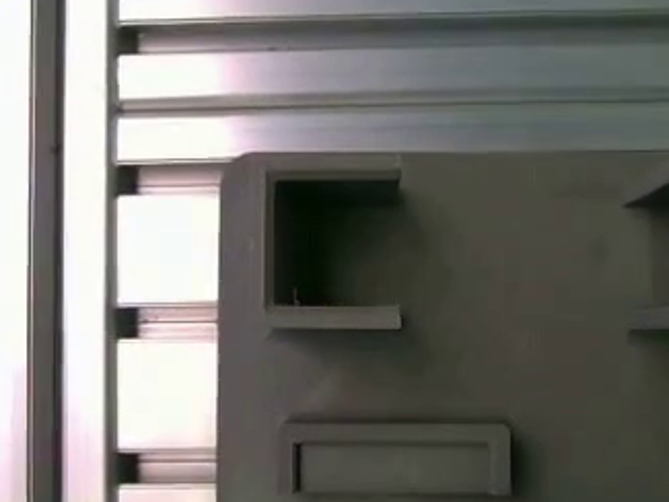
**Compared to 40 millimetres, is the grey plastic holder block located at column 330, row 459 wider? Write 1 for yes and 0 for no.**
0

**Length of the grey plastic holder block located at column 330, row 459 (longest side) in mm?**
56 millimetres

